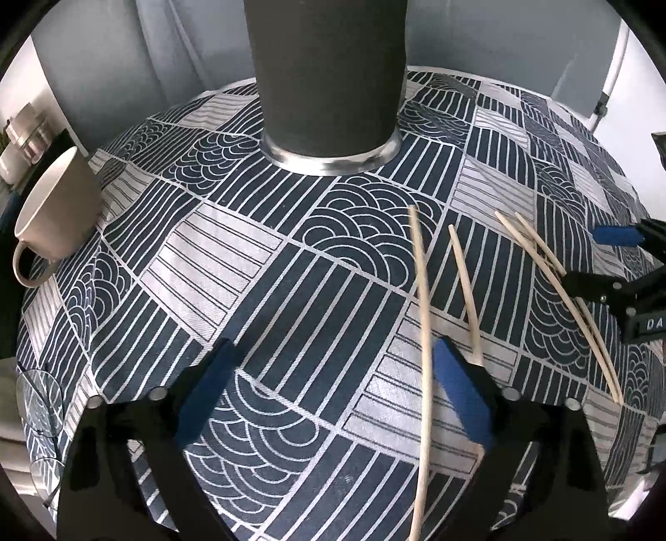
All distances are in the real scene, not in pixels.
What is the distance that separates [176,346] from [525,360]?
0.194 meters

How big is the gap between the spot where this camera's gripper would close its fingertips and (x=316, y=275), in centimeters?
3.4

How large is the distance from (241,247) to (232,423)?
3.81 inches

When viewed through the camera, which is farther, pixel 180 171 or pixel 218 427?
pixel 180 171

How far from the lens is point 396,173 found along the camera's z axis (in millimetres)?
172

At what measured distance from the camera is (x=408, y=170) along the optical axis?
0.174m

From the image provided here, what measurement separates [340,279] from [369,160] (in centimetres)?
9.5

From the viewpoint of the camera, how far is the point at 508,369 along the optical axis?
0.108 metres

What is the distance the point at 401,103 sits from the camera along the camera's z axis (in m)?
0.227

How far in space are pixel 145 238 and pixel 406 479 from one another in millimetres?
218

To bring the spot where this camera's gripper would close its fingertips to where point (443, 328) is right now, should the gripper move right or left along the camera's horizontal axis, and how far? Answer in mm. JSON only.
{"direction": "right", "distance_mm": 57}

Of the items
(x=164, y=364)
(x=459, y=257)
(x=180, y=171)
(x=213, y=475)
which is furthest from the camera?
(x=180, y=171)

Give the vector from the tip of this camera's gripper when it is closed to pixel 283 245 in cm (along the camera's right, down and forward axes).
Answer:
(-2.7, -5.0, 1.4)

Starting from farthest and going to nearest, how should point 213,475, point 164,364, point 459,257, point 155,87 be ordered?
point 155,87 > point 459,257 > point 164,364 > point 213,475

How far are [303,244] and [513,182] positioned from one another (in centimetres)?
18.7

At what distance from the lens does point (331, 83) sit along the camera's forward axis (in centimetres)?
11.6

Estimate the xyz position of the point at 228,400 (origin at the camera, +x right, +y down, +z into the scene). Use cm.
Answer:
(-5.0, 6.2, 10.5)

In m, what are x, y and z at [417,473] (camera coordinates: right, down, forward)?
(0.040, 0.094, 0.087)

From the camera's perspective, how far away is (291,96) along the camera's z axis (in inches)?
4.99

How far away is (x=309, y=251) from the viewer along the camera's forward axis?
14.2 centimetres

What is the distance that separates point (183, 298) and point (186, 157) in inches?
5.63

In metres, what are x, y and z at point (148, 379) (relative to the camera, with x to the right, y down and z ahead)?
(-0.102, 0.060, 0.107)

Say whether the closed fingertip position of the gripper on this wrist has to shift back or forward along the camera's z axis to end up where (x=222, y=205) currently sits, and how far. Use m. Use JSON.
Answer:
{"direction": "forward", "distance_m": 0.030}

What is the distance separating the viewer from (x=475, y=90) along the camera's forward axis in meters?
0.271

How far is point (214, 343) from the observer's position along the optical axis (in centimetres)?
11.8

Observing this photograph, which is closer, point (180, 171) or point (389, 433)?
point (389, 433)

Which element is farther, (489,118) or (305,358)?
(489,118)
